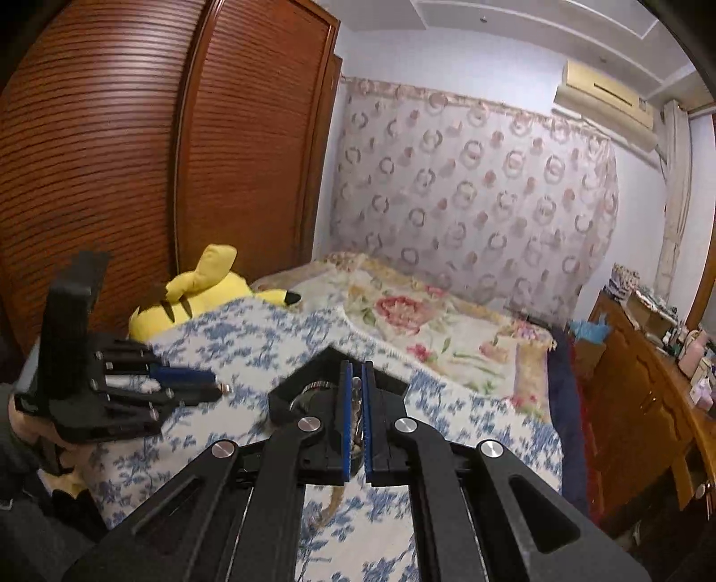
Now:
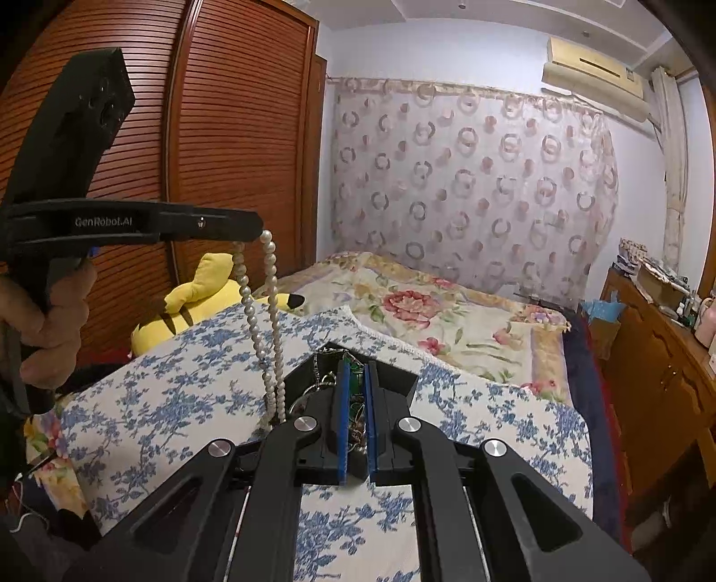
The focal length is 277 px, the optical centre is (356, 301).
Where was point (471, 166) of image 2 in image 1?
[474, 179]
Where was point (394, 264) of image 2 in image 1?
[389, 269]
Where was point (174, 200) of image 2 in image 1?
[181, 187]
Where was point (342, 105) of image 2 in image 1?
[353, 106]
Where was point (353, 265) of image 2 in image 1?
[349, 266]
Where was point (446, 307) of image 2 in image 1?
[437, 315]
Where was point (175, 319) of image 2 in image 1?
[174, 307]
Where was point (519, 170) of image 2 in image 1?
[521, 187]
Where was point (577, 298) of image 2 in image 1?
[565, 317]
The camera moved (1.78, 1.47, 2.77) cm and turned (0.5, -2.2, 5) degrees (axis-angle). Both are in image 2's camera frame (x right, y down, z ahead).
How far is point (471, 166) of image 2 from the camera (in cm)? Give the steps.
In image 1: (474, 179)
Lens distortion: too large to triangulate
Depth by eye ≈ 169.6 cm
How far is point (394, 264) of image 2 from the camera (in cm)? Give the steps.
In image 1: (389, 269)
Lens distortion: small
With the camera's turn undone = (389, 269) rotated by (-0.5, 2.2, -5) degrees = (397, 268)
Parallax in y = 268 - 264 = 4 px, too small to triangulate
Depth by eye ≈ 151.0 cm
